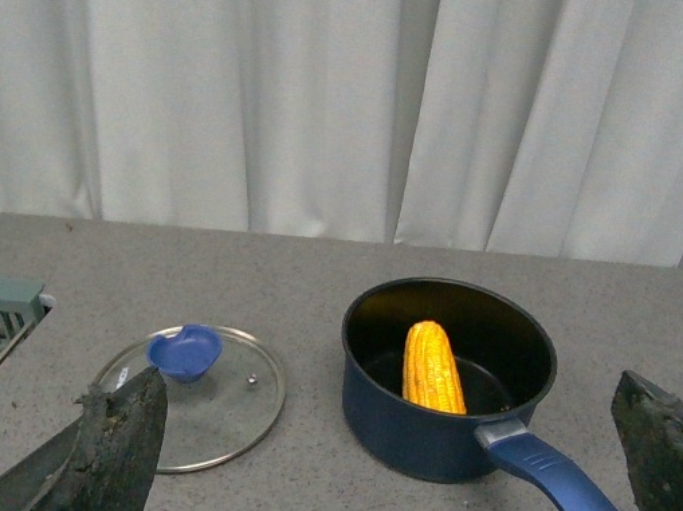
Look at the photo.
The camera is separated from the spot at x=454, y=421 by thirty-six centimetres.
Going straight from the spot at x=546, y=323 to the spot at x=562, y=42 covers thirty centimetres.
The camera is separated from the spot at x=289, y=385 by forty-nine centimetres.
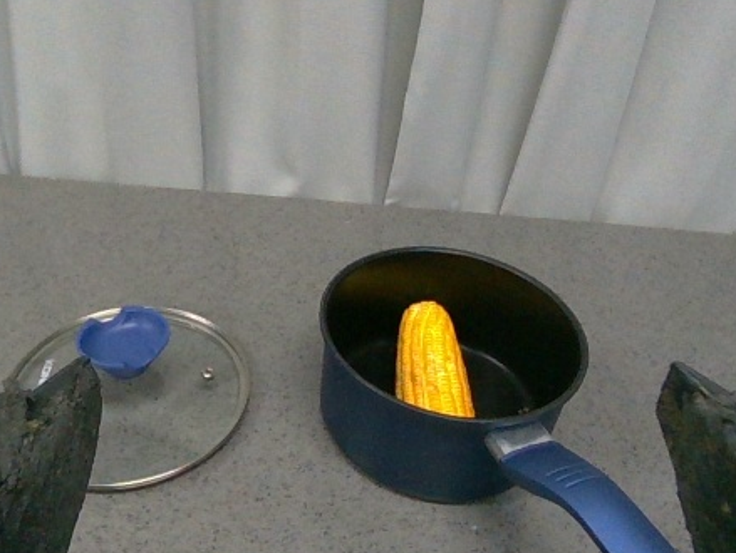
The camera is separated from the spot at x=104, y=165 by seventy centimetres.
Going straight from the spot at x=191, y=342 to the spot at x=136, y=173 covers twenty-eight centimetres.
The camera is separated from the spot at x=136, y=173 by seventy-one centimetres.
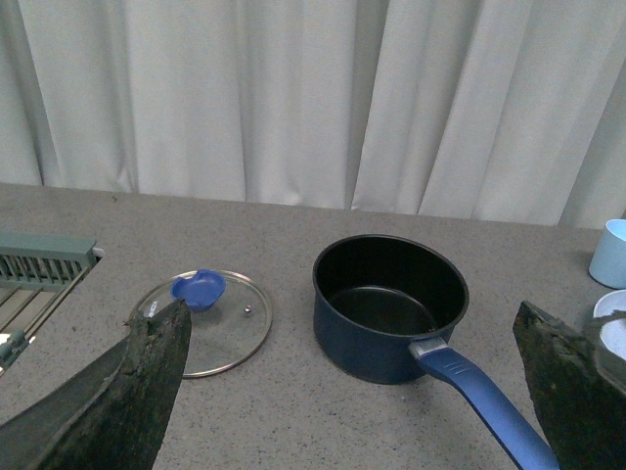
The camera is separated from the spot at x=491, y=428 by twenty-eight centimetres.
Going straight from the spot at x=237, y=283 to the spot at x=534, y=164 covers fifty-three centimetres.
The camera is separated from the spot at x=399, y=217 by seventy-two centimetres.
